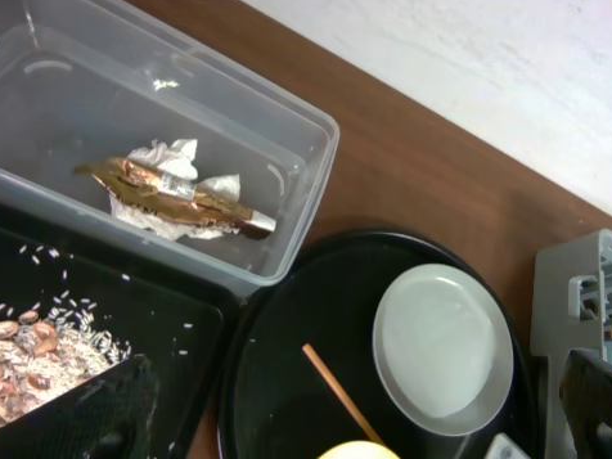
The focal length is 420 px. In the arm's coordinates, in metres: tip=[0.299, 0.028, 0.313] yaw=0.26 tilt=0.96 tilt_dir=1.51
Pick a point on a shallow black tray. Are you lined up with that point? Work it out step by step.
Shallow black tray: at (283, 415)
Going straight down, the gripper lands at: (207, 409)
Offset right in the picture ≈ 0.071 m
Offset up in the picture ≈ -0.003 m
Picture right, in the arm's axes = (cos(yaw), sin(yaw)) = (cos(0.26), sin(0.26)) = (0.966, 0.257)
Picture up, in the arm's axes = (-sin(yaw), cos(yaw)) = (-0.257, 0.966)
Move = offset right × picture right + offset up × picture up = 0.071 × (0.966, 0.257) + (-0.003) × (-0.257, 0.966) = (0.069, 0.015) m
New position = tip + move = (0.299, 0.028) + (0.069, 0.015) = (0.368, 0.043) m
Distance to move = √(0.069² + 0.015²) = 0.071 m
Lined up (within 0.02 m)? 0.071 ≥ 0.02, so no
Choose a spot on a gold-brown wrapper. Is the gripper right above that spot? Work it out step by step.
Gold-brown wrapper: at (147, 189)
Going straight down, the gripper lands at: (207, 409)
Offset right in the picture ≈ -0.083 m
Offset up in the picture ≈ 0.175 m
Picture right, in the arm's axes = (cos(yaw), sin(yaw)) = (cos(0.26), sin(0.26)) = (0.966, 0.257)
Picture up, in the arm's axes = (-sin(yaw), cos(yaw)) = (-0.257, 0.966)
Move = offset right × picture right + offset up × picture up = -0.083 × (0.966, 0.257) + 0.175 × (-0.257, 0.966) = (-0.125, 0.148) m
New position = tip + move = (0.299, 0.028) + (-0.125, 0.148) = (0.174, 0.176) m
Distance to move = √((-0.125)² + 0.148²) = 0.194 m
Lined up (within 0.02 m)? 0.194 ≥ 0.02, so no
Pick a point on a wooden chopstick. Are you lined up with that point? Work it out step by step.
Wooden chopstick: at (309, 351)
Going straight down, the gripper lands at: (207, 409)
Offset right in the picture ≈ 0.091 m
Offset up in the picture ≈ 0.057 m
Picture right, in the arm's axes = (cos(yaw), sin(yaw)) = (cos(0.26), sin(0.26)) = (0.966, 0.257)
Picture up, in the arm's axes = (-sin(yaw), cos(yaw)) = (-0.257, 0.966)
Move = offset right × picture right + offset up × picture up = 0.091 × (0.966, 0.257) + 0.057 × (-0.257, 0.966) = (0.073, 0.078) m
New position = tip + move = (0.299, 0.028) + (0.073, 0.078) = (0.372, 0.106) m
Distance to move = √(0.073² + 0.078²) = 0.107 m
Lined up (within 0.02 m)? 0.107 ≥ 0.02, so no
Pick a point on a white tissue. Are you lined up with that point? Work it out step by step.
White tissue: at (170, 158)
Going straight down, the gripper lands at: (207, 409)
Offset right in the picture ≈ -0.071 m
Offset up in the picture ≈ 0.209 m
Picture right, in the arm's axes = (cos(yaw), sin(yaw)) = (cos(0.26), sin(0.26)) = (0.966, 0.257)
Picture up, in the arm's axes = (-sin(yaw), cos(yaw)) = (-0.257, 0.966)
Move = offset right × picture right + offset up × picture up = -0.071 × (0.966, 0.257) + 0.209 × (-0.257, 0.966) = (-0.122, 0.184) m
New position = tip + move = (0.299, 0.028) + (-0.122, 0.184) = (0.177, 0.212) m
Distance to move = √((-0.122)² + 0.184²) = 0.221 m
Lined up (within 0.02 m)? 0.221 ≥ 0.02, so no
